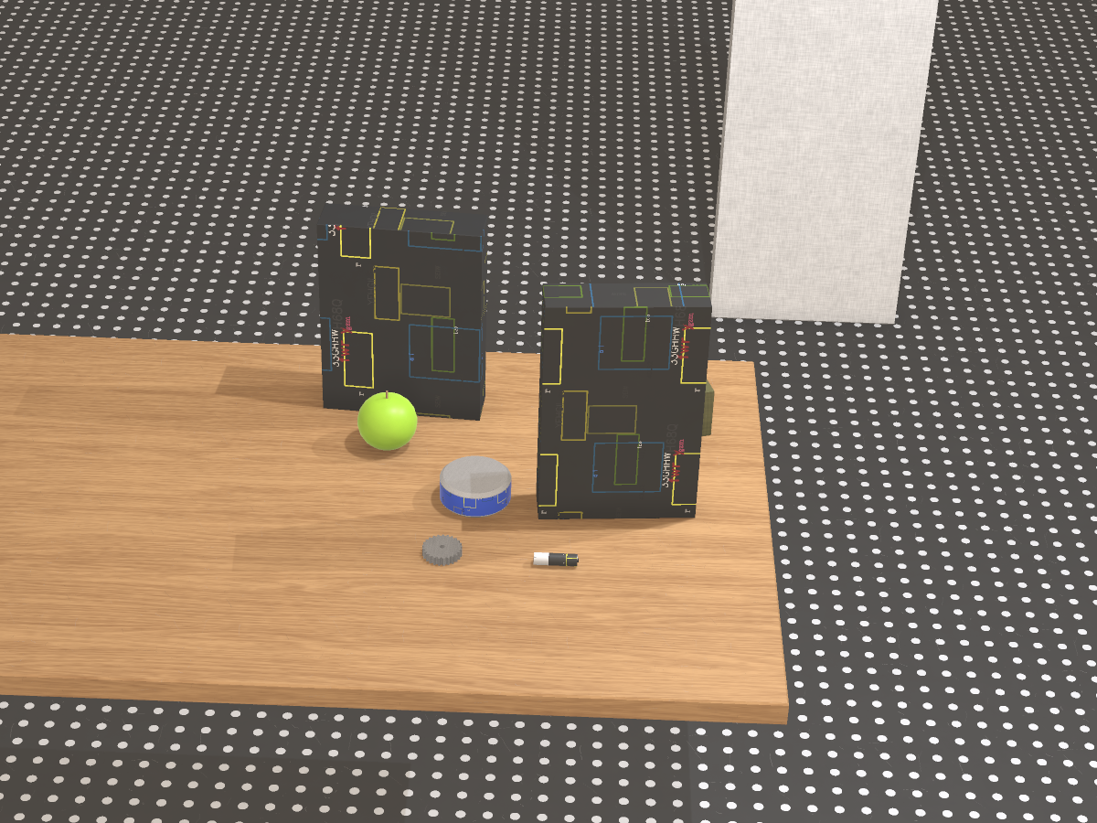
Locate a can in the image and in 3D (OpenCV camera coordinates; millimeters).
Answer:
(475, 486), at (-85, 88, 2518)

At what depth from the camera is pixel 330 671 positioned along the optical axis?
228.9cm

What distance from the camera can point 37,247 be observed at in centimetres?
452.5

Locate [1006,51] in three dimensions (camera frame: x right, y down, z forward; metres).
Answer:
(1.174, -0.923, 5.512)

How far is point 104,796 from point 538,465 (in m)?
1.052

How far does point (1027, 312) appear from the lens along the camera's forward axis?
4416 millimetres

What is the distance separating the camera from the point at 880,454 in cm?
397.1

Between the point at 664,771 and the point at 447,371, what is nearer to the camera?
the point at 447,371

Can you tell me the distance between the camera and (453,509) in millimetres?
2524

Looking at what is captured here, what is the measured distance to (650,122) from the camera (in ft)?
16.752

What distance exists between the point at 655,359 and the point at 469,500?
0.284 meters

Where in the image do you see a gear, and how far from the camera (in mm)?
(441, 550), 2455 mm

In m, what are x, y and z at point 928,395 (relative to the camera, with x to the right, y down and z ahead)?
(0.732, -0.031, 4.142)

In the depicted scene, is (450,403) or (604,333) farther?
(450,403)

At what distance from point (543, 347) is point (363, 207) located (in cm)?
34.7

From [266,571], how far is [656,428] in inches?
18.61

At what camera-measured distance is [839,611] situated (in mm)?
3580

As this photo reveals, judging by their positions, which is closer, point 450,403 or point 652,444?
point 652,444

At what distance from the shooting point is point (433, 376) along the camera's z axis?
266.6cm
